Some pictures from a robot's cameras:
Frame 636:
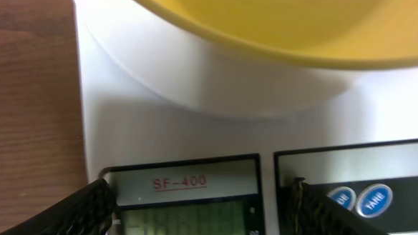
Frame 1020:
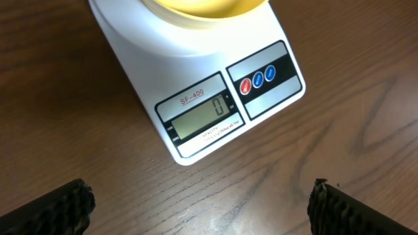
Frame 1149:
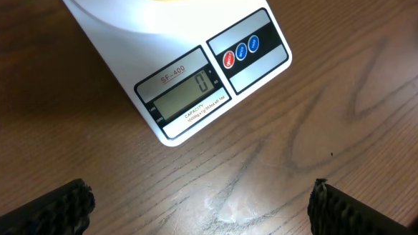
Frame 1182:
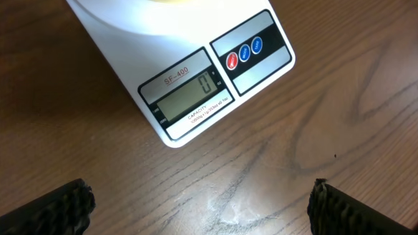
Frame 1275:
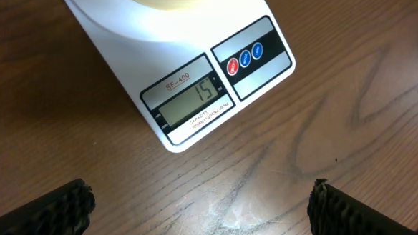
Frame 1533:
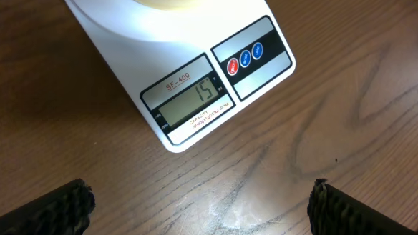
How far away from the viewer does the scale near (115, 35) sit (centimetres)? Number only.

17.4

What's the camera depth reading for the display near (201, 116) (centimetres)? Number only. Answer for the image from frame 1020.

20.7

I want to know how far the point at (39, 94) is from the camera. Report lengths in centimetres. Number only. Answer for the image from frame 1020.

19.2

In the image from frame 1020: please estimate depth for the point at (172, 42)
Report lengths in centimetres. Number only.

18.8

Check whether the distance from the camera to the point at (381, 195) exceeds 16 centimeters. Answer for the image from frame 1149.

Yes

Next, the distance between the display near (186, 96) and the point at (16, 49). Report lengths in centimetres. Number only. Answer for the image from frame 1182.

14.3

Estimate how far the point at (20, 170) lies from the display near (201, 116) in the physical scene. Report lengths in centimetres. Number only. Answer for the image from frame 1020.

15.6

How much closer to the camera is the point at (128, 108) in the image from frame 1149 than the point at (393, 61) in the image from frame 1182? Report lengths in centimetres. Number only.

7.7

